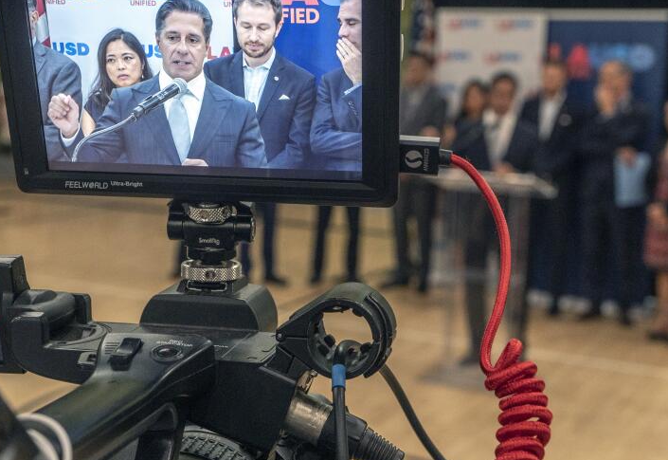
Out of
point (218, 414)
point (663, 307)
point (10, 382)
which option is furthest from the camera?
point (663, 307)

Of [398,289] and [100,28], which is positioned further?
[398,289]

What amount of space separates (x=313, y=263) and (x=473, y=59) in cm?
170

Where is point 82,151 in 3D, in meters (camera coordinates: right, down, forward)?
(-0.24, -0.07, 0.97)

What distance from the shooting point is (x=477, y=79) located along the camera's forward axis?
21.1 feet

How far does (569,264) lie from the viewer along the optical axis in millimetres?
6327

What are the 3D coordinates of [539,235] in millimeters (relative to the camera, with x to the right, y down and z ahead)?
(1264, 34, 6392)

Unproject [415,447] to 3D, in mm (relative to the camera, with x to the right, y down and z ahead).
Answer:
(275, 735, 3525)

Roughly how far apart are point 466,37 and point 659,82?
4.02 ft

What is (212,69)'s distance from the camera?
0.93m

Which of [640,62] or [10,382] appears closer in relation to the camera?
[10,382]

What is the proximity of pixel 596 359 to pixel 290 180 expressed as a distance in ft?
14.9

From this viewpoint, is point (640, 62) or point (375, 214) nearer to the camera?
point (640, 62)

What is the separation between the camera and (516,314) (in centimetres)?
499

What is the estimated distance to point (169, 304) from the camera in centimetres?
95

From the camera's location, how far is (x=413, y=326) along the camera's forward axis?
559 centimetres

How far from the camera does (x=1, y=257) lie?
0.87m

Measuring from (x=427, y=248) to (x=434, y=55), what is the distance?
1.33 metres

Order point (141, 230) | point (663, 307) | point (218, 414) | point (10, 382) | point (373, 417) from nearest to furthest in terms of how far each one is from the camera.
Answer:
point (218, 414) < point (373, 417) < point (10, 382) < point (663, 307) < point (141, 230)

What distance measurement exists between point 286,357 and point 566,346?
4.76m

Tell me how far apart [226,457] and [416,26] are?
20.2 feet

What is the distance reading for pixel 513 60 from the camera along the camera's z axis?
6566 mm

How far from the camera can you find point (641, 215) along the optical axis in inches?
238
